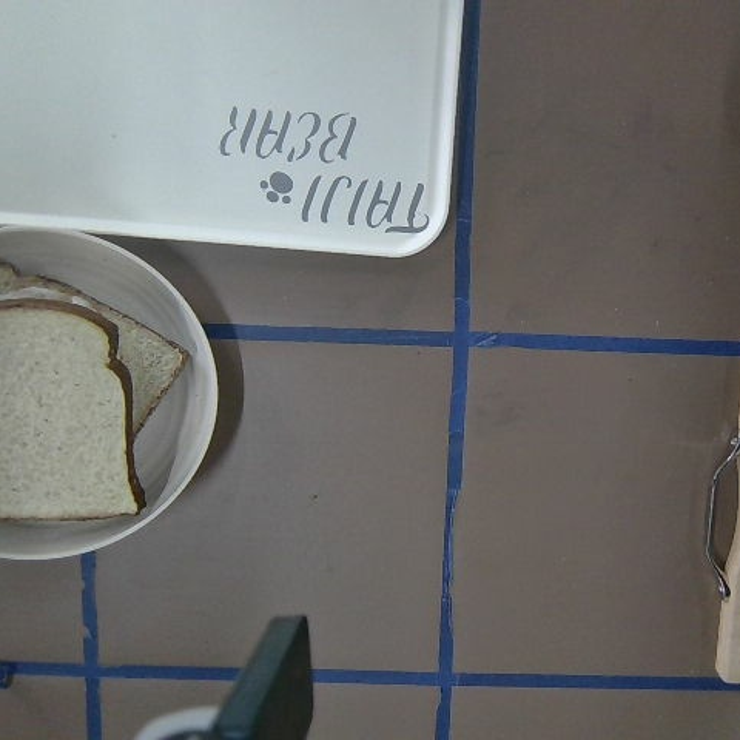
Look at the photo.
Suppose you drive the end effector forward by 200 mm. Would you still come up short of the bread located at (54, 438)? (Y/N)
Y
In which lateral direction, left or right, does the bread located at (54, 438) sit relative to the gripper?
left
